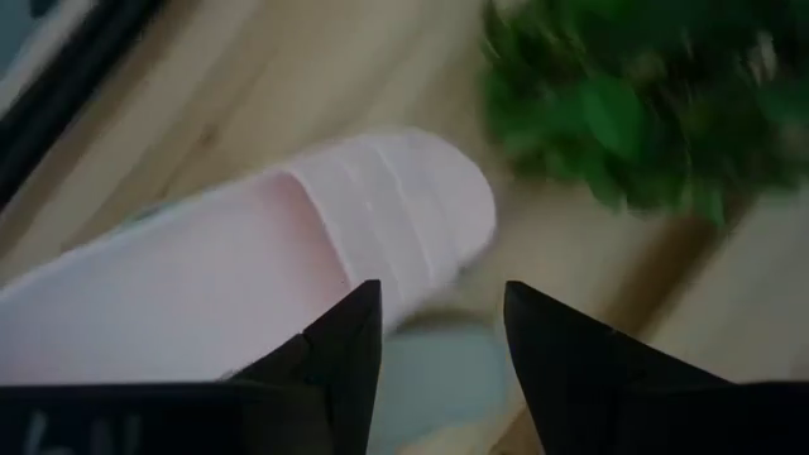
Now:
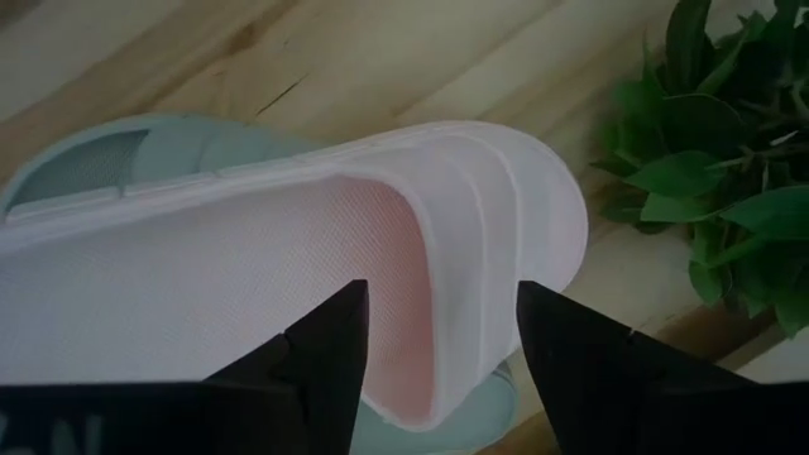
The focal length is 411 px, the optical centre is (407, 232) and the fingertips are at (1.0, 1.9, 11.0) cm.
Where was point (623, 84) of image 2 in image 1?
[485, 70]
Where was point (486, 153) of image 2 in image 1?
[366, 145]
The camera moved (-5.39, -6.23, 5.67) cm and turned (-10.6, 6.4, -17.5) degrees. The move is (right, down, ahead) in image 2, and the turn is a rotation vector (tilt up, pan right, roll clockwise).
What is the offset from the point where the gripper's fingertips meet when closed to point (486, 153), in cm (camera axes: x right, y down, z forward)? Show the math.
In image 1: (366, 145)
Lens distortion: small
Corrected for the turn = (366, 145) rotated by (10.6, -6.4, 17.5) degrees = (358, 44)
Parallax in x = 358 − 486 = -128 px
Pixels from centre = 358 − 407 = -49 px
Depth = (focal length × move right − pixels from centre × move ahead) ÷ parallax = (411 × (-5.39) − (-49) × 5.67) ÷ (-128) = (-2215.29 − (-277.83)) ÷ (-128) = -1937.46 ÷ (-128) = 15.1 cm
Right of the camera = (x − centre x) × depth ÷ focal length = (486 − 407) × 15.1 ÷ 411 = 2.9 cm
Down from the camera = (y − centre y) × depth ÷ focal length = (153 − 232) × 15.1 ÷ 411 = -2.9 cm
Offset = (right, down, depth) − fingertips = (2.9, -2.9, 15.1) − (1.0, 1.9, 11.0) = (1.9, -4.8, 4.1) cm
If I closed now, would that point be between the fingertips? no
